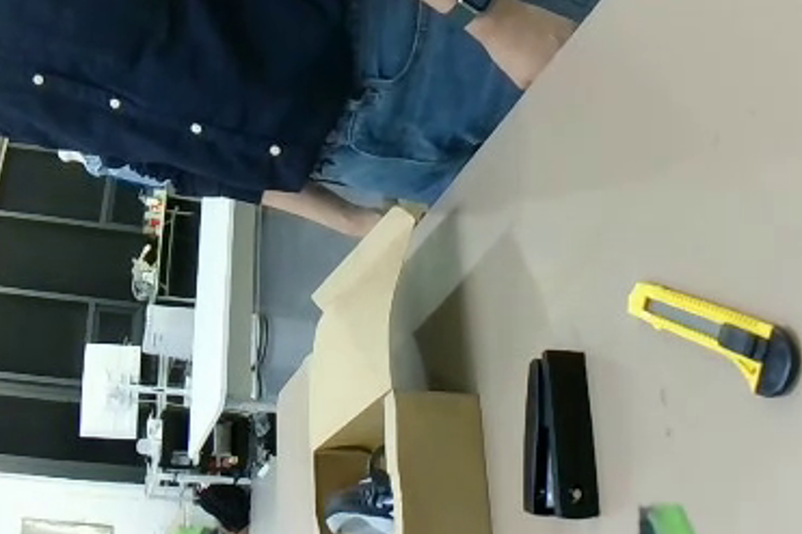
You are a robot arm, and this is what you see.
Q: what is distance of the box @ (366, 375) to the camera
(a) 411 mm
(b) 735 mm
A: b
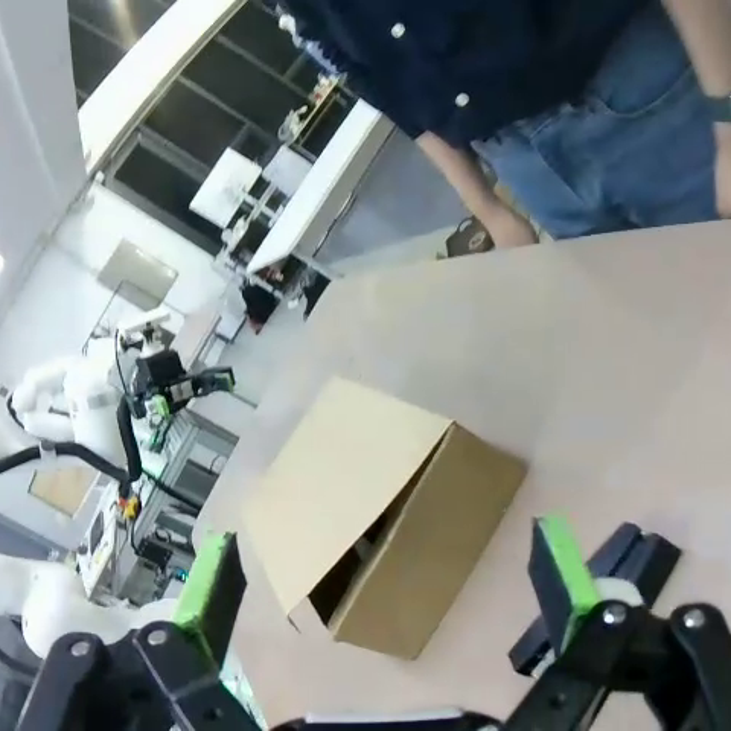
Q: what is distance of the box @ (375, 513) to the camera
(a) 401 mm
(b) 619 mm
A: a
